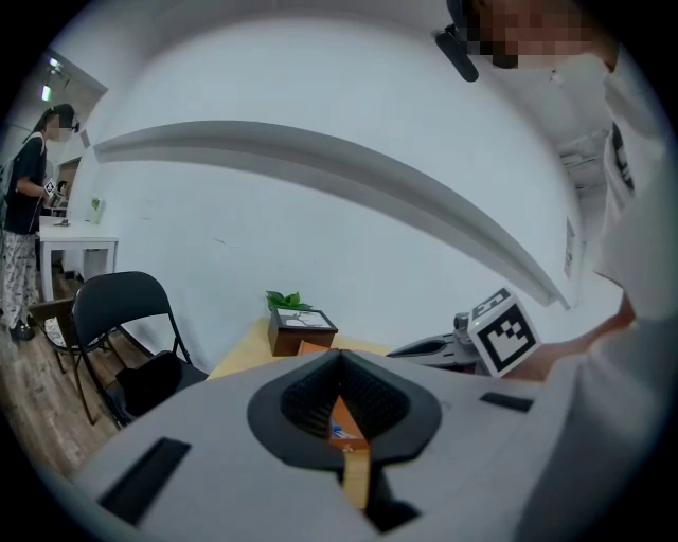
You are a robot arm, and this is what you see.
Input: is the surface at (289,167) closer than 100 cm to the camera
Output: Yep.
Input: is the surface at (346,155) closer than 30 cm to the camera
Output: Nope.
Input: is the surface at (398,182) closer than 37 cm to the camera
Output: Nope.
